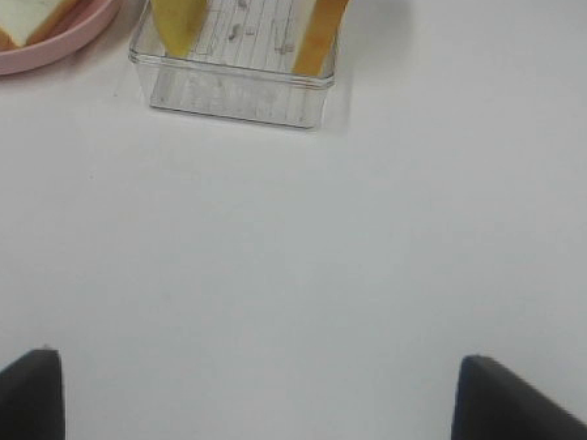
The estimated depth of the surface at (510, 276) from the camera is 15.4 in.
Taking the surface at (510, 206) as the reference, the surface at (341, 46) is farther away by 3.0 in.
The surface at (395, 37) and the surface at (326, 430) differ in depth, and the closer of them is the surface at (326, 430).
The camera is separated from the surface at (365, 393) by 13.4 in.
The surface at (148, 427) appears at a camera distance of 12.7 in.
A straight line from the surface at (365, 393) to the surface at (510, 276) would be 4.6 in long.
